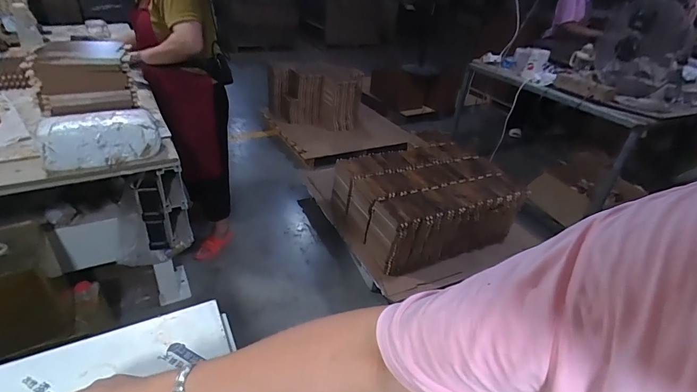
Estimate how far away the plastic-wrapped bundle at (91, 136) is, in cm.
92.1
